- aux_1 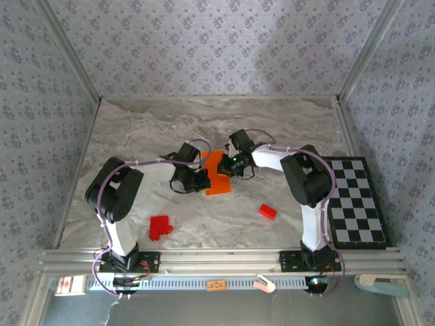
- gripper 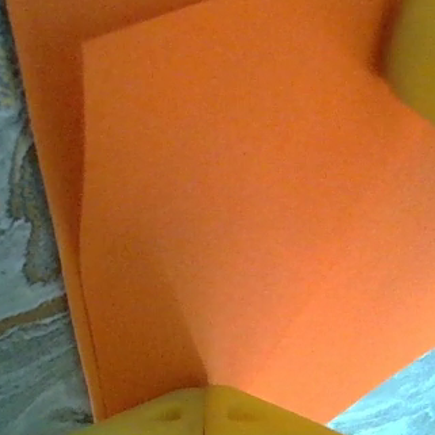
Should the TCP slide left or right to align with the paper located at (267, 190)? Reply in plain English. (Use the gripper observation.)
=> To bring the tool in line with the paper located at (267, 190), nudge it right.
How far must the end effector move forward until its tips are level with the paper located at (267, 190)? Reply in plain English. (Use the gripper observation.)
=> Only counting the approach direction, the paper located at (267, 190) is forward of the fingertip plane by 0.6 cm.
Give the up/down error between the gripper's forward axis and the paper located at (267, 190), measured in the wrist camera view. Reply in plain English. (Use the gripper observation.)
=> In the wrist camera image, the vertical offset of the paper located at (267, 190) from the gripper's pointing line is 4.0 cm up.
